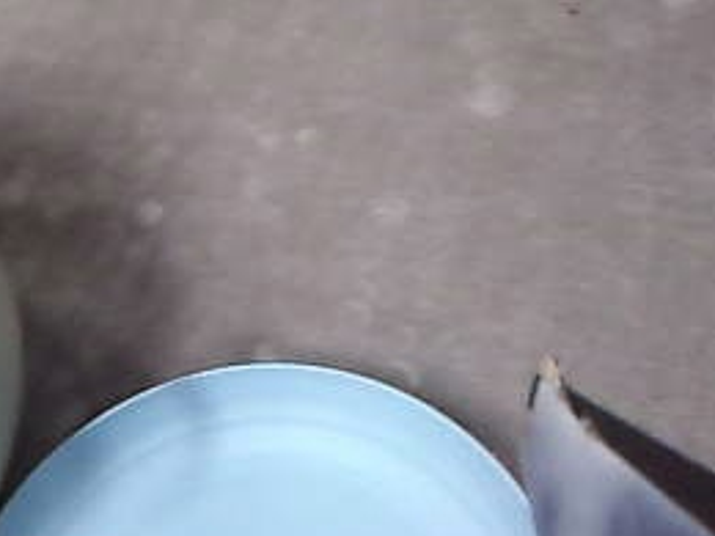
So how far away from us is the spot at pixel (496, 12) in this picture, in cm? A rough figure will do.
54 cm
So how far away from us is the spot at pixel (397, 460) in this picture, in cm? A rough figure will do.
42 cm
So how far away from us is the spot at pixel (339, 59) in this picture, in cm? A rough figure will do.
54 cm
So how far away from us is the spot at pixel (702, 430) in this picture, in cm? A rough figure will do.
42 cm
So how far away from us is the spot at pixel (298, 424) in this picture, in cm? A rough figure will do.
43 cm
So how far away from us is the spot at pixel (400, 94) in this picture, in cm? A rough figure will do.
52 cm
